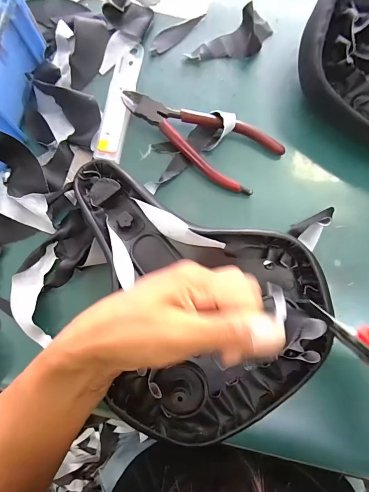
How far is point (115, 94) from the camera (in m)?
0.308
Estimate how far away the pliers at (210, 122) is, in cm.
30.3
